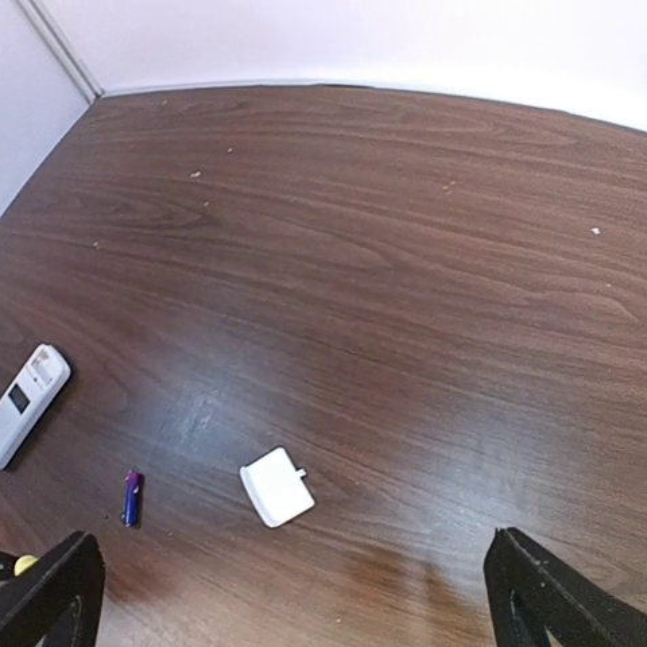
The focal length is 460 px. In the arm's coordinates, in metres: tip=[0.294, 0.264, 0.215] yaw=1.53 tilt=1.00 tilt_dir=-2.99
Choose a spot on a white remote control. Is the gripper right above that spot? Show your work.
White remote control: at (46, 371)
Going straight down, the gripper lands at: (388, 567)
Offset right in the image ≈ -0.305 m
Offset up in the image ≈ 0.170 m
Image right, in the arm's axes = (cos(yaw), sin(yaw)) = (cos(1.53), sin(1.53)) = (0.041, 0.999)
Image up, in the arm's axes = (-sin(yaw), cos(yaw)) = (-0.999, 0.041)
Move = offset right * image right + offset up * image up = -0.305 * (0.041, 0.999) + 0.170 * (-0.999, 0.041) = (-0.182, -0.298) m
New position = tip + move = (0.294, 0.264) + (-0.182, -0.298) = (0.112, -0.034) m
Distance to move = sqrt((-0.182)^2 + (-0.298)^2) = 0.349 m
Lined up (within 0.02 m)? 0.349 >= 0.02, so no
